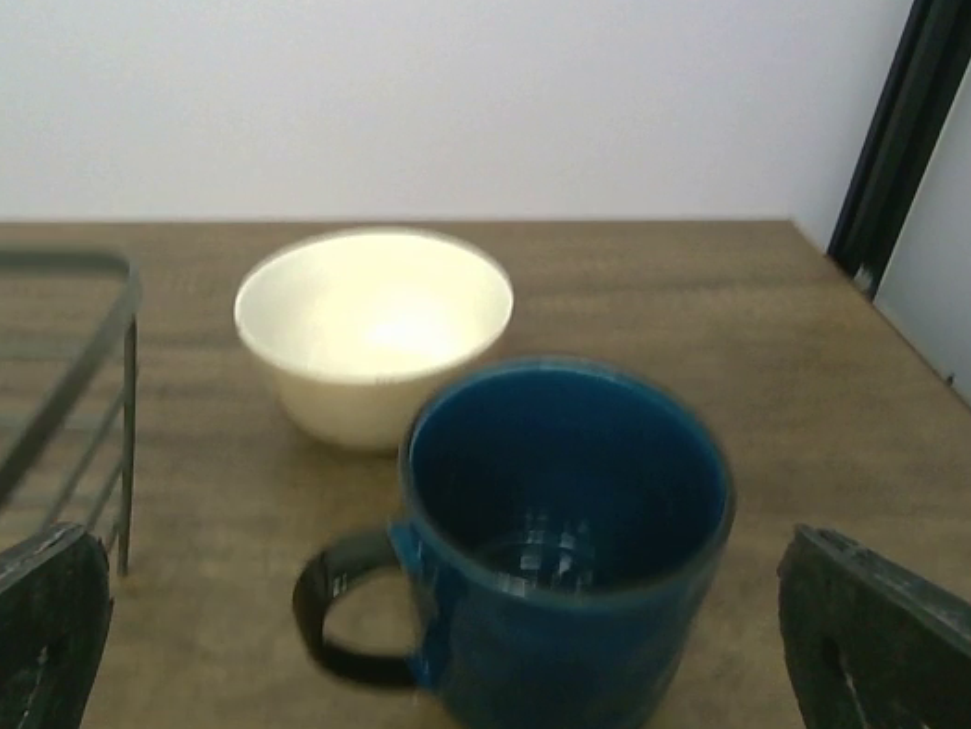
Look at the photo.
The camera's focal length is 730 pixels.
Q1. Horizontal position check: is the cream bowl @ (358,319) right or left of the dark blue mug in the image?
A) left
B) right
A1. A

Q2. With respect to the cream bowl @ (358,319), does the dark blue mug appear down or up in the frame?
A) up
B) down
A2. B

